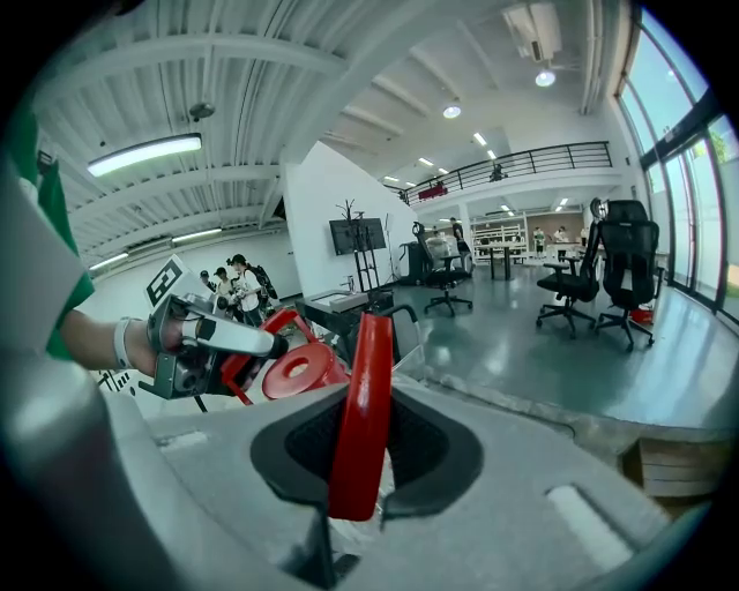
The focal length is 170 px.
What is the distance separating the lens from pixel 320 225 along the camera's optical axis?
9.734 feet

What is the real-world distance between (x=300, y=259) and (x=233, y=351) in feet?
7.502

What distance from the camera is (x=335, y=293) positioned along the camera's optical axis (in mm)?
1804

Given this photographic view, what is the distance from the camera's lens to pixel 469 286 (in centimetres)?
313.7

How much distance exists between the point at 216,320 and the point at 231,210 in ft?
14.424

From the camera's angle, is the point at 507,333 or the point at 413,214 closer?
the point at 507,333

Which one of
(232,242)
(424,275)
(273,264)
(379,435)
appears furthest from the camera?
(273,264)

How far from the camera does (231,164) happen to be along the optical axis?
1.643 metres

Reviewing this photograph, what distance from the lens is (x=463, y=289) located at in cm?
303.6

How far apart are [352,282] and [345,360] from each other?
0.727 m

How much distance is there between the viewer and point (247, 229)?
12.925 feet

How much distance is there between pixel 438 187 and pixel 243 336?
7.424m

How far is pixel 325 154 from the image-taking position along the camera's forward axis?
288.1 cm

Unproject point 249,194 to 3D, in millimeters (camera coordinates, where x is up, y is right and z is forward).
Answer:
(1995, -2349, 2659)

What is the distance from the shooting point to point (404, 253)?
162.70 inches

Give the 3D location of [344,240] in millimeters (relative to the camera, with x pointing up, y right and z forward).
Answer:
(1104, -527, 3237)

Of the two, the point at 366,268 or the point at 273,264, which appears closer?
the point at 366,268

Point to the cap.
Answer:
(301, 372)
